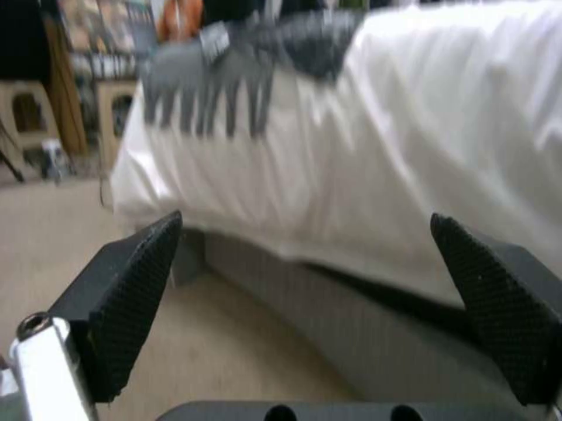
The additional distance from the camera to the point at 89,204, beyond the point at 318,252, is 93.5 cm.
